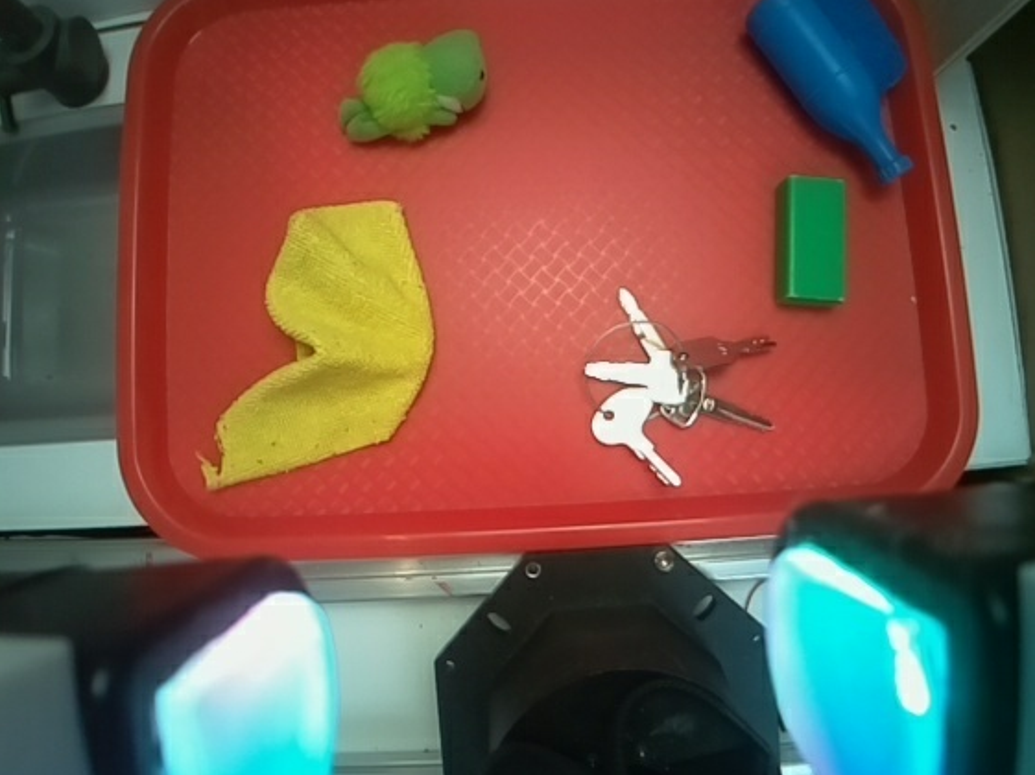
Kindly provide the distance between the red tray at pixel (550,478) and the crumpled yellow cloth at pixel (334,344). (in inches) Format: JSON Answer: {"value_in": 4.6}
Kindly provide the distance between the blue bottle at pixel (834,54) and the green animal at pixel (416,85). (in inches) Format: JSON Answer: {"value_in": 8.0}
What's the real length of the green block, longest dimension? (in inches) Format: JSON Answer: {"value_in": 2.5}
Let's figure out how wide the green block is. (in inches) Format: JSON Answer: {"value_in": 1.3}
